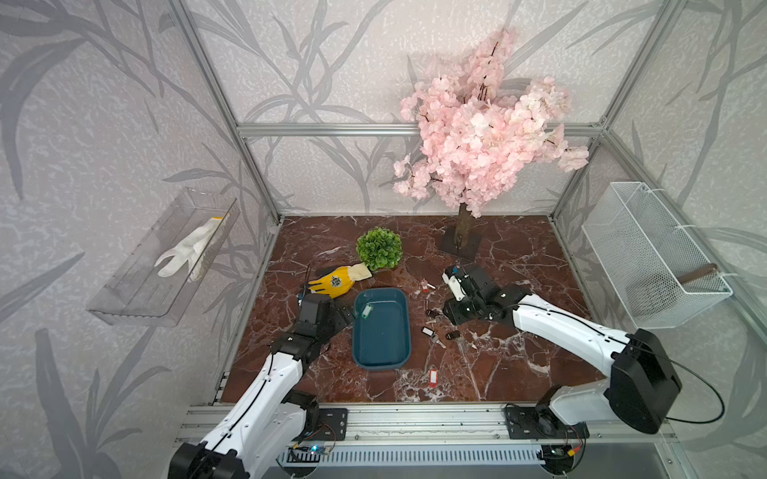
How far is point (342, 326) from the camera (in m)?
0.757
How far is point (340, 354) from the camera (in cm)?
86.9
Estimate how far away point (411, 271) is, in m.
1.061
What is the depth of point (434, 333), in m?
0.898
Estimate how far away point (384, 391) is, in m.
0.804
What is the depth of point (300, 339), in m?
0.603
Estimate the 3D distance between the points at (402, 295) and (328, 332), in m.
0.283
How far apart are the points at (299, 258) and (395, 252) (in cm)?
38.7
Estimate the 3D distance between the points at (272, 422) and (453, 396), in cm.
45.5
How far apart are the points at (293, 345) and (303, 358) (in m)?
0.033
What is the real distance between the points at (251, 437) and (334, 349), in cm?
43.8
